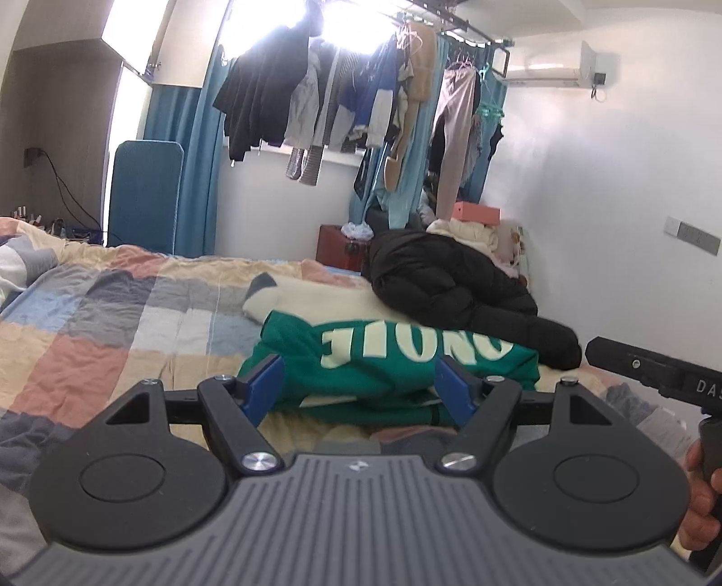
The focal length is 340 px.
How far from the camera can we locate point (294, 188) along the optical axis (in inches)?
104.31

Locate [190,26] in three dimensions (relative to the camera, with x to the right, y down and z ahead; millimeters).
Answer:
(-1242, -1873, 1645)

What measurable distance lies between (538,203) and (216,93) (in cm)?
247.2

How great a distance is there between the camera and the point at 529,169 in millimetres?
2225

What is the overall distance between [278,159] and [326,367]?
2.389 m

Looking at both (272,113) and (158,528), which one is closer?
(158,528)

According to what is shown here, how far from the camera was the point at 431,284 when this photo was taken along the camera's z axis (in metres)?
0.843

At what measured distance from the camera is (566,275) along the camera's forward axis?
1941 mm

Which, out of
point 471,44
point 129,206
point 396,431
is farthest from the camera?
point 471,44

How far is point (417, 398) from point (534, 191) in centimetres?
225.6

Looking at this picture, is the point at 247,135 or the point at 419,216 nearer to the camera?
the point at 247,135

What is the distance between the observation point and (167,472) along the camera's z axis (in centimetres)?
5.2

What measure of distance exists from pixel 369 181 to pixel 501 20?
6.160 ft

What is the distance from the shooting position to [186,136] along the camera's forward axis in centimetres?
208.7

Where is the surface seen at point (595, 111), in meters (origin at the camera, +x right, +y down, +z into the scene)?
(1.562, -1.195, 1.662)

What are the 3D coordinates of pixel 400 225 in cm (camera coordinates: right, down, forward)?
(20.9, -35.5, 189.6)

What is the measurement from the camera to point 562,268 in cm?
197.2

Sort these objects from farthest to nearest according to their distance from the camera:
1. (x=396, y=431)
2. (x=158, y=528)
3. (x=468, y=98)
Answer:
(x=468, y=98) → (x=396, y=431) → (x=158, y=528)

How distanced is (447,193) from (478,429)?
1901 mm

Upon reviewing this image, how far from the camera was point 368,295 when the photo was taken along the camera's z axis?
88.4 cm

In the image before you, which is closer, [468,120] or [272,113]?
[272,113]

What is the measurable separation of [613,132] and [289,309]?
219.7 cm

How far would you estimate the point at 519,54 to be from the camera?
1999 mm
